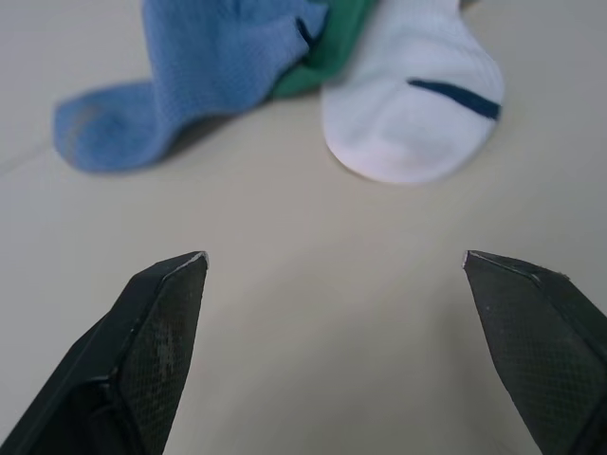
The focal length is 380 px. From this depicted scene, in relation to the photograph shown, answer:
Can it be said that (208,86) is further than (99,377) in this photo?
Yes

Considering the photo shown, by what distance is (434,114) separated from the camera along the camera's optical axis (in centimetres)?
16.4

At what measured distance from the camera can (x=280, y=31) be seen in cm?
19.8

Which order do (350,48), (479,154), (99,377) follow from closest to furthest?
(99,377) < (479,154) < (350,48)

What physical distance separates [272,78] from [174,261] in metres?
0.14

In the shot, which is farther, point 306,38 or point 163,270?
point 306,38

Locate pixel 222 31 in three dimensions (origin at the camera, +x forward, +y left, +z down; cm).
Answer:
(21.6, 4.7, -11.3)

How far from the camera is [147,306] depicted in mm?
66

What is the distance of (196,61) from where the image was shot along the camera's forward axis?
19.9 cm

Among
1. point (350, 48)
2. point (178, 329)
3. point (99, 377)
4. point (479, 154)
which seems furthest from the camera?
point (350, 48)

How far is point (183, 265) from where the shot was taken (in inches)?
3.29

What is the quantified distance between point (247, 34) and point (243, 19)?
0.01 meters

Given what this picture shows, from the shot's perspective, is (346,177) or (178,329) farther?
(346,177)

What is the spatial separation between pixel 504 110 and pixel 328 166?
8.4cm

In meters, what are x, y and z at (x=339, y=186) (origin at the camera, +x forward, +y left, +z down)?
(0.166, -0.016, -0.018)

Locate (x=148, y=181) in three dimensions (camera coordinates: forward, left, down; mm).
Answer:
(197, 81, -24)

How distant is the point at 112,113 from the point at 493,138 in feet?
0.67

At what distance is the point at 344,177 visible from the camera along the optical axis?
0.17 m

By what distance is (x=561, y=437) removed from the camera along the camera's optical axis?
0.06 meters

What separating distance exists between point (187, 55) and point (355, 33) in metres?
0.09

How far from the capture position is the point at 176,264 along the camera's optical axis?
3.31 inches

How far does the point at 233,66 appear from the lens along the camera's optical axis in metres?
0.20

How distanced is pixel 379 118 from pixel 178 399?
5.46 inches
